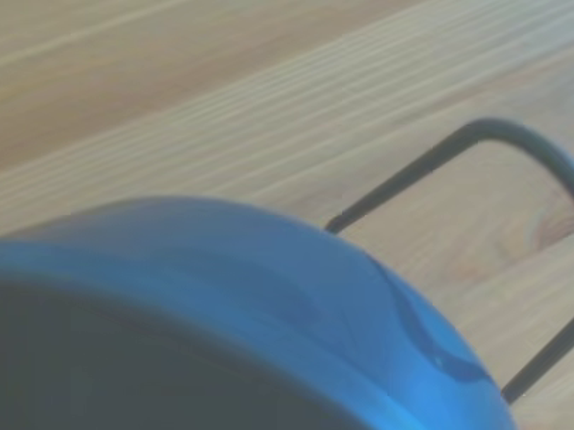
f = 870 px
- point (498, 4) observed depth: 340 millimeters
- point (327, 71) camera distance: 317 millimeters
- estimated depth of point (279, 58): 316 millimeters
